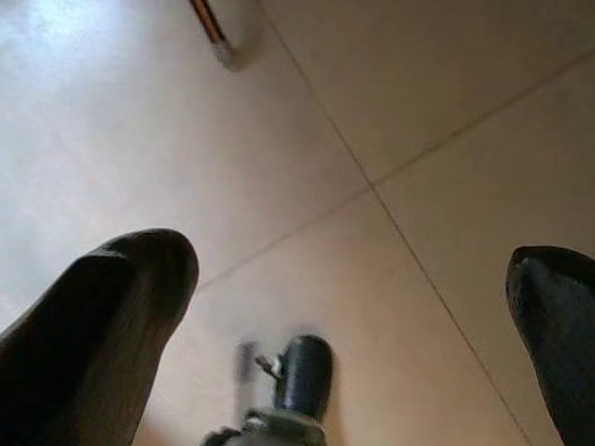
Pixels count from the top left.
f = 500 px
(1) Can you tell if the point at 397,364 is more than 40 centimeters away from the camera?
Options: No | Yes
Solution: Yes
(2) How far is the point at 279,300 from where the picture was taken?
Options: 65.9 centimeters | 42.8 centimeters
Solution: 65.9 centimeters
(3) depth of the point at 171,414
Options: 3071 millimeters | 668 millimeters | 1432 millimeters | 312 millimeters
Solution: 668 millimeters
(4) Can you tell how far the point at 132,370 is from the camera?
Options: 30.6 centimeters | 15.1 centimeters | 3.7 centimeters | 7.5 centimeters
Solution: 7.5 centimeters
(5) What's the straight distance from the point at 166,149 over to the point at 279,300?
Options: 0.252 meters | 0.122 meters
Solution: 0.252 meters
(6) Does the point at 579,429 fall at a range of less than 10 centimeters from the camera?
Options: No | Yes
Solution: Yes
